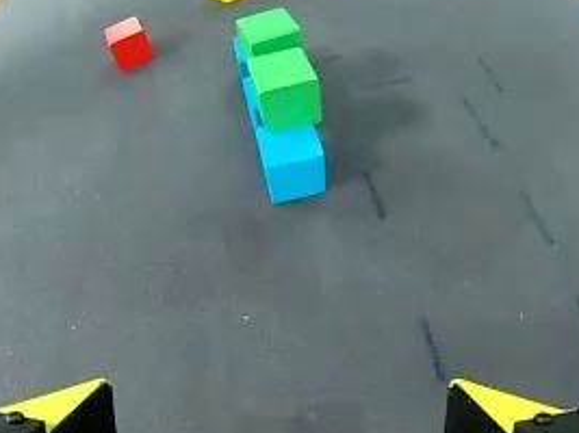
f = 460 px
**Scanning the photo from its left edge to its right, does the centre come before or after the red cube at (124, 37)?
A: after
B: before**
A: after

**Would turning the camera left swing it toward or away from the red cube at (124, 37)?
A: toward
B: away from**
A: toward

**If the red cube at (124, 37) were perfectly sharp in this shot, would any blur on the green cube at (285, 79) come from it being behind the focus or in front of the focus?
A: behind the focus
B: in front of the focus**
B: in front of the focus

